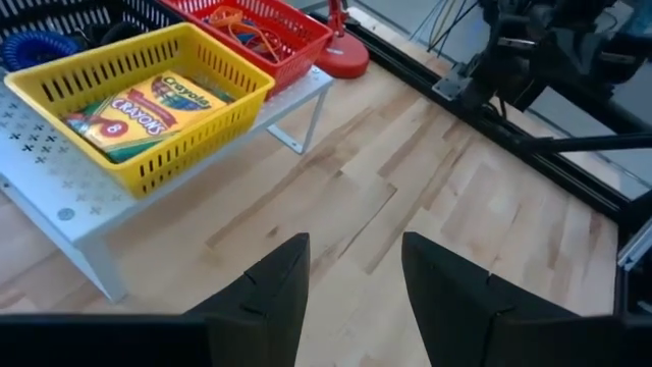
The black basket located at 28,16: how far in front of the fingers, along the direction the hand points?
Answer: 23.0 cm
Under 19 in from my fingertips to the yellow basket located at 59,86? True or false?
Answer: true
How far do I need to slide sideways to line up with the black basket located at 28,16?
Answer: 28.0 cm left
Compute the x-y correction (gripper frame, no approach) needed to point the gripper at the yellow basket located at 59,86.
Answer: 21.0 cm left, then 4.3 cm up
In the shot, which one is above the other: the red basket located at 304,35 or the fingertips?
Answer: the red basket located at 304,35
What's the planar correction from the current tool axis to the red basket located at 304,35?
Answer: 4.0 cm left, then 9.0 cm up
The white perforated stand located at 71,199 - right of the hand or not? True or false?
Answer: false
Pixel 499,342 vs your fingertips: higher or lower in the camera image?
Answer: lower
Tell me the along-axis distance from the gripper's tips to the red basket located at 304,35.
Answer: 32.2 cm
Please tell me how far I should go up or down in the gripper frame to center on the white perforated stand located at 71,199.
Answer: 3.4 cm down
